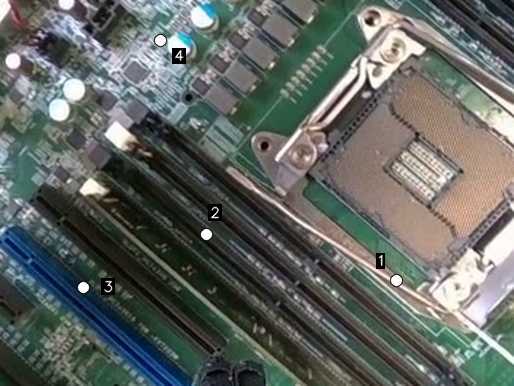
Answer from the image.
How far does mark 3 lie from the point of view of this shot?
Approximately 21.0 cm.
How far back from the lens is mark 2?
Close to 20.6 cm.
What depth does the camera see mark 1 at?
20.6 cm or so.
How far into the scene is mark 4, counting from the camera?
The camera is 20.9 cm from mark 4.
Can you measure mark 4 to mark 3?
That's roughly 9.5 cm.
